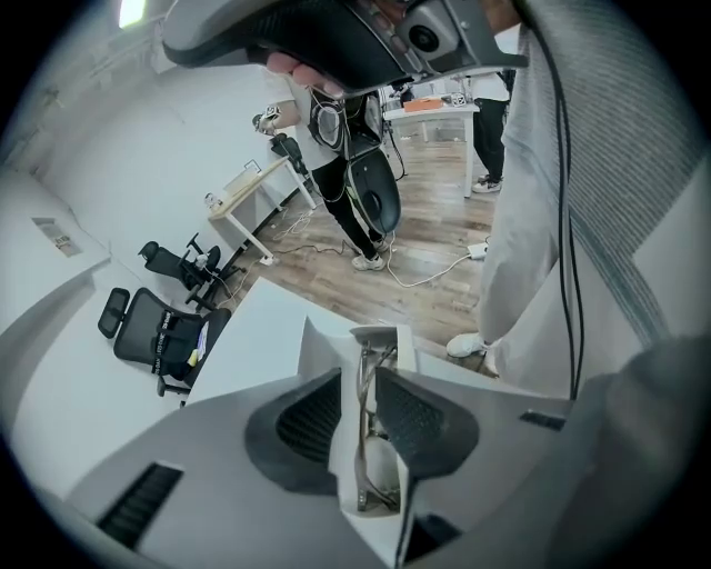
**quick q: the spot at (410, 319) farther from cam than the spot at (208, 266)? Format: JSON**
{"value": false}

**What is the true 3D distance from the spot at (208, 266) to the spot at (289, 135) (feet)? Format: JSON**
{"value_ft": 8.5}

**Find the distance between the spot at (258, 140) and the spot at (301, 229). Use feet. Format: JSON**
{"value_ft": 5.9}

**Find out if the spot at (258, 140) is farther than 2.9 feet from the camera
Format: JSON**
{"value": true}

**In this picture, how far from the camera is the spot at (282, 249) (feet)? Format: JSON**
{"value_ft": 6.3}

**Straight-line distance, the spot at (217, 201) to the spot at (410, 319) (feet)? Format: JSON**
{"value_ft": 8.2}

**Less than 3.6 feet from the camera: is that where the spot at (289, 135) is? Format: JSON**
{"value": false}

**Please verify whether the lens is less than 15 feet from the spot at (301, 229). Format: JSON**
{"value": true}

